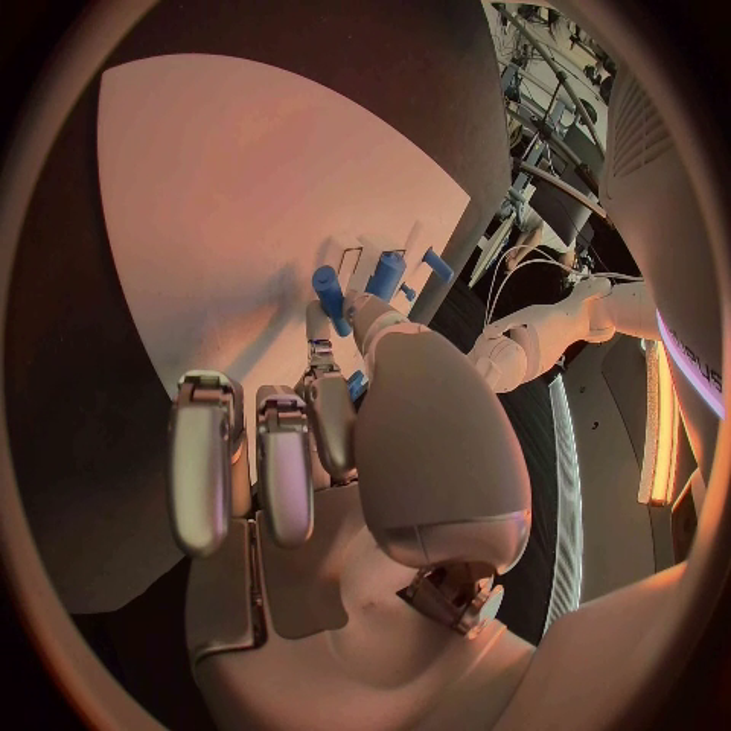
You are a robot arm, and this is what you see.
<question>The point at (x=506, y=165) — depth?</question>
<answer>29.4cm</answer>
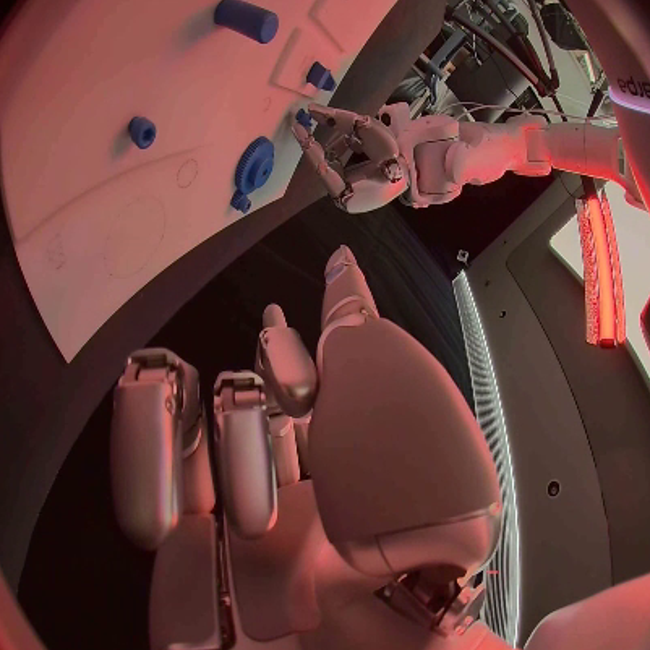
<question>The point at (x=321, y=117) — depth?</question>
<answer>23.1cm</answer>
